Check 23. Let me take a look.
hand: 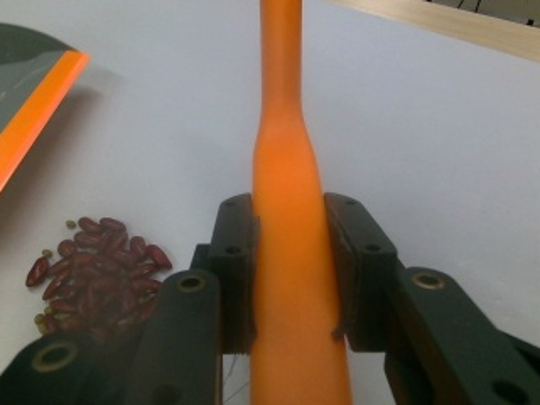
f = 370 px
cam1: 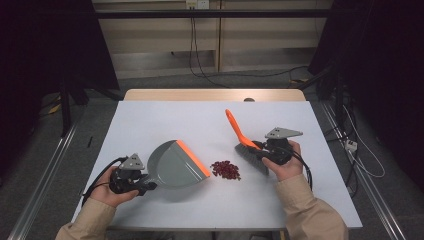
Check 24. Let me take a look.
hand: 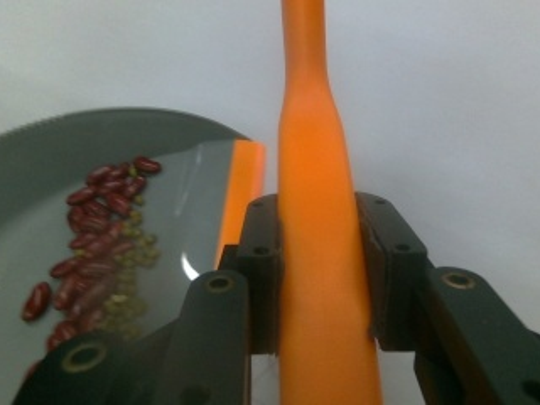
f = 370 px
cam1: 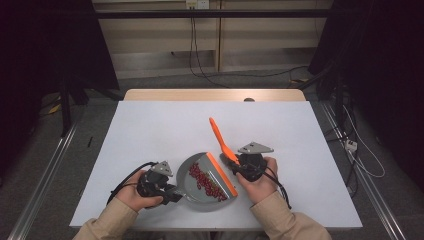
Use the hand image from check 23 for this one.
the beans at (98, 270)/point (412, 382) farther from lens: the beans at (98, 270)
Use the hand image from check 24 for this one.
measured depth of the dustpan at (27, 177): 18.9 centimeters
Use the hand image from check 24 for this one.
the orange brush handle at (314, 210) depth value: 9.5 centimeters
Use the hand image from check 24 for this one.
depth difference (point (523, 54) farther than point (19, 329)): 7.8 centimeters
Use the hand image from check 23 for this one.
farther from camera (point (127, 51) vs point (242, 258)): point (127, 51)
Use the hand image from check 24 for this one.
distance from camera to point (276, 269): 7.8 centimeters
